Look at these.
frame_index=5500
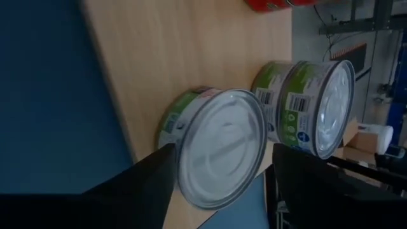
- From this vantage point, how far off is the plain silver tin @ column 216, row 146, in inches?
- 5.0 in.
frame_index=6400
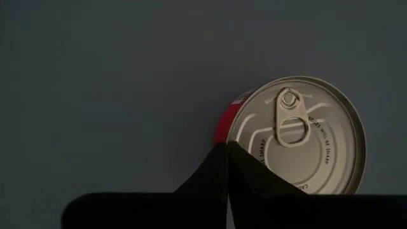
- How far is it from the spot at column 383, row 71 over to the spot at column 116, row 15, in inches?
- 7.5 in.
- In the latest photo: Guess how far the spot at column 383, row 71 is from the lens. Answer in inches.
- 6.0 in.
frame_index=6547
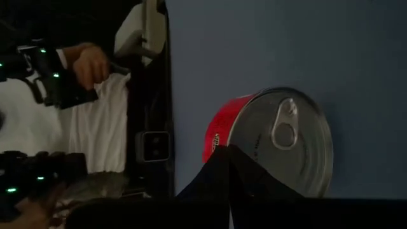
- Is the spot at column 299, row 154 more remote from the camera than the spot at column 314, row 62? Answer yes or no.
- No.
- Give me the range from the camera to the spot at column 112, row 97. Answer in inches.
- 26.3 in.
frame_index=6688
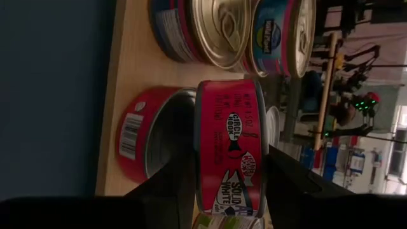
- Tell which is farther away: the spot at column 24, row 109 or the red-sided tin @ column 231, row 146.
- The spot at column 24, row 109.
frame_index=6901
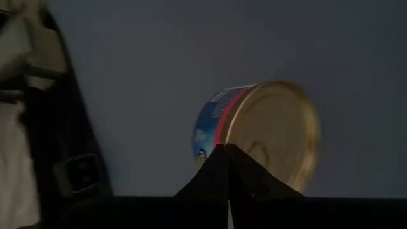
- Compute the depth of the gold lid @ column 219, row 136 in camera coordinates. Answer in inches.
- 4.4 in.
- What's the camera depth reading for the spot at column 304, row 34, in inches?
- 6.5 in.
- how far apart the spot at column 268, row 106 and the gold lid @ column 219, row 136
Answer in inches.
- 1.4 in.
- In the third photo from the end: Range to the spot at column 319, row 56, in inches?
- 6.5 in.
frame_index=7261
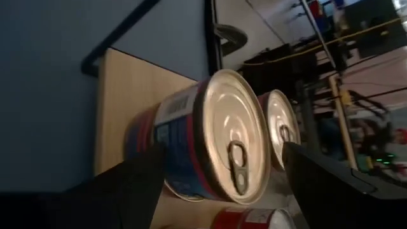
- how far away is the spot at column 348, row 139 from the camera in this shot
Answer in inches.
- 82.0 in.
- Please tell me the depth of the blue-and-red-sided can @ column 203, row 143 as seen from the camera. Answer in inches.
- 4.5 in.
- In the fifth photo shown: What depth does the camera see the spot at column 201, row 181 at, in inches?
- 2.5 in.
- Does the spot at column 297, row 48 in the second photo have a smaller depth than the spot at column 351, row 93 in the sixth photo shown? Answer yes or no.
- Yes.
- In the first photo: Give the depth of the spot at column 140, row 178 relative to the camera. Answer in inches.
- 2.6 in.
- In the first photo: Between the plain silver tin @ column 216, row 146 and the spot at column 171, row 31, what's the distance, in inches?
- 3.1 in.
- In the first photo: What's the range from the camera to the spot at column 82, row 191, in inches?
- 6.1 in.
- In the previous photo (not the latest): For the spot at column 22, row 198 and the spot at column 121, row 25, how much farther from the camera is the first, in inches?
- 10.5 in.
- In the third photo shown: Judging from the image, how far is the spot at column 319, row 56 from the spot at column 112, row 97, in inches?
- 25.1 in.
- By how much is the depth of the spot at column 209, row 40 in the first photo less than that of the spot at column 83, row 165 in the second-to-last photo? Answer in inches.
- 4.3 in.
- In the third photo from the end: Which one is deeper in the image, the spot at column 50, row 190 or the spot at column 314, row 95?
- The spot at column 314, row 95.
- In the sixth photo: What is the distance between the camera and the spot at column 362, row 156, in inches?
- 83.9 in.
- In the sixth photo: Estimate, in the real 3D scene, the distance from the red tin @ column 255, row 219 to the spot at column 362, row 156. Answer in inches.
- 99.3 in.
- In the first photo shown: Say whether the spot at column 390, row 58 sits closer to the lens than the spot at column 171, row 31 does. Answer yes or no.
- No.
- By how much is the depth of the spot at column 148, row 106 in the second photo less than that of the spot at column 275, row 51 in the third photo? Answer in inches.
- 2.7 in.
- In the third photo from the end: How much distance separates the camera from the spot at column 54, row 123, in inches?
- 5.8 in.
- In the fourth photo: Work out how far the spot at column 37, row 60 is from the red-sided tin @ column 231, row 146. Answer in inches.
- 5.5 in.
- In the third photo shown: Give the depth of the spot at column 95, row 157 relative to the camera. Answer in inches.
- 25.8 in.
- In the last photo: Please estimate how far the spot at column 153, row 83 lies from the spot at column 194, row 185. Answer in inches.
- 4.6 in.
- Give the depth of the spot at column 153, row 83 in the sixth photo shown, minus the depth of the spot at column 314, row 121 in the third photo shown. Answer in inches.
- 2.8 in.
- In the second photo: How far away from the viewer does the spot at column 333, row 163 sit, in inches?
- 4.7 in.
